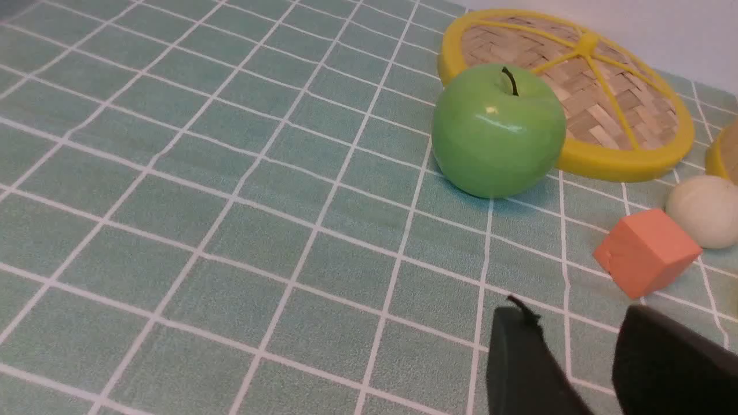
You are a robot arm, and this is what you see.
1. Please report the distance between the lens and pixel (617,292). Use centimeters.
30.5 centimeters
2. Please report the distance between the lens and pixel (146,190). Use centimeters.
27.5 centimeters
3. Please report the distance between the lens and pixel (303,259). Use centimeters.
26.8 centimeters
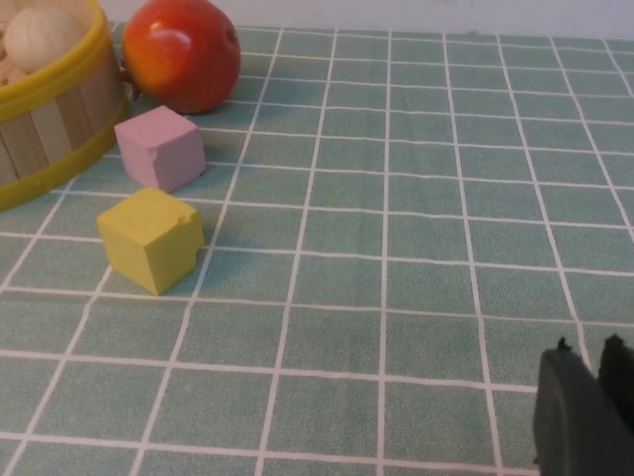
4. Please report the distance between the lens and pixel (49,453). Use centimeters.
24.1 centimeters
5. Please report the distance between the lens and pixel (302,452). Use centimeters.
23.9 centimeters
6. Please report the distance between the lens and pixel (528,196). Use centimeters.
36.1 centimeters
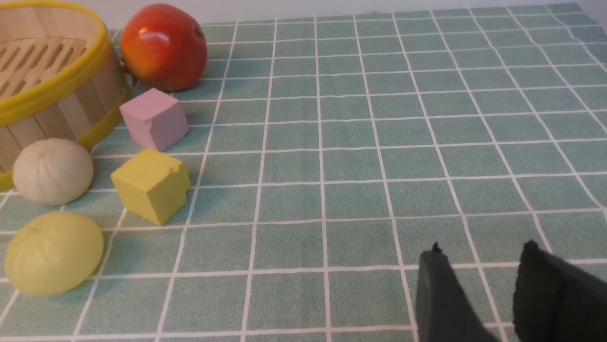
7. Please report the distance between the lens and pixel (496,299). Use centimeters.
24.8 centimeters
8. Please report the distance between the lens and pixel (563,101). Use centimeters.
38.5 centimeters
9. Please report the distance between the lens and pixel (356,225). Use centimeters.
29.1 centimeters
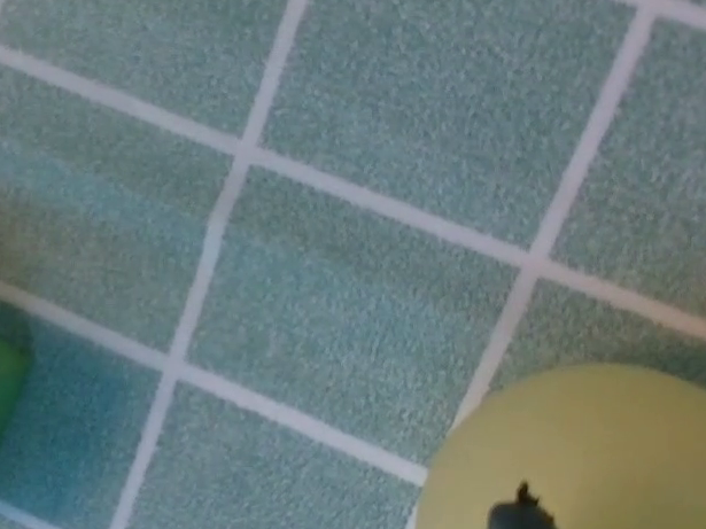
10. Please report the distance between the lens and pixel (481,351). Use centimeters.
16.5 centimeters
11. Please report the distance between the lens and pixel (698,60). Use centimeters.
15.3 centimeters
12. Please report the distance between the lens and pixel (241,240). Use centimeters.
16.9 centimeters
